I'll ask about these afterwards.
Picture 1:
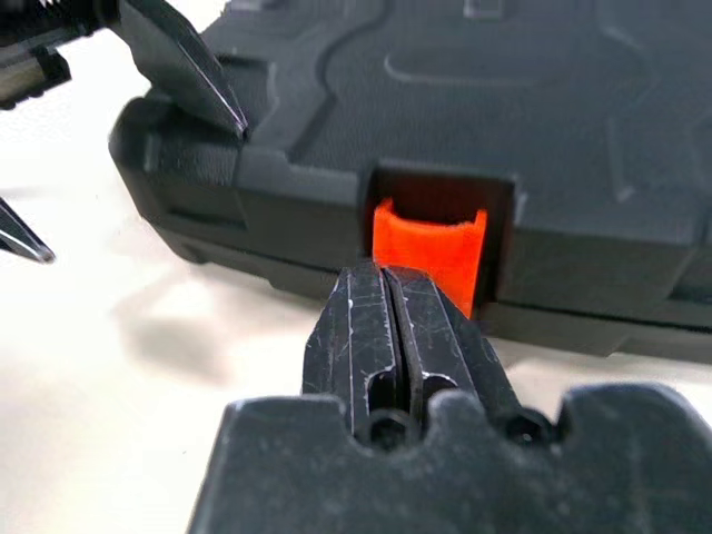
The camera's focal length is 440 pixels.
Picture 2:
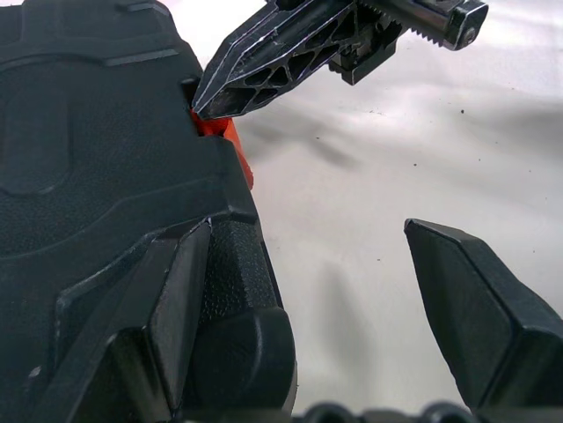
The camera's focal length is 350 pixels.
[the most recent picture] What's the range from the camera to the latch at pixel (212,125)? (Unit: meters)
about 0.140 m
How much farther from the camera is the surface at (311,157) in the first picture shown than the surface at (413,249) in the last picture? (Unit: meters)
0.021 m
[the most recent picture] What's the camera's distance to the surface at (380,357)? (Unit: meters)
about 0.135 m
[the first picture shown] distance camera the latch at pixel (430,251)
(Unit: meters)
about 0.110 m
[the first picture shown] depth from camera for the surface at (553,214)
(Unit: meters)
about 0.100 m
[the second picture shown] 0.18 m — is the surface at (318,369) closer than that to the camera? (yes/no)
yes
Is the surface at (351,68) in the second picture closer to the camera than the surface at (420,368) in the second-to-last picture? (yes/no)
no
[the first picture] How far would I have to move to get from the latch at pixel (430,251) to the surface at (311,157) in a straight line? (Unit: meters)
about 0.041 m
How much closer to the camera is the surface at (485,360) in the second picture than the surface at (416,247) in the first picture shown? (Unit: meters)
0.043 m
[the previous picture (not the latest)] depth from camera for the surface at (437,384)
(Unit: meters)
about 0.062 m
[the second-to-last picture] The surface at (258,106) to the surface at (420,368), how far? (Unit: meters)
about 0.106 m
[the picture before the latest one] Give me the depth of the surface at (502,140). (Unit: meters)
about 0.116 m
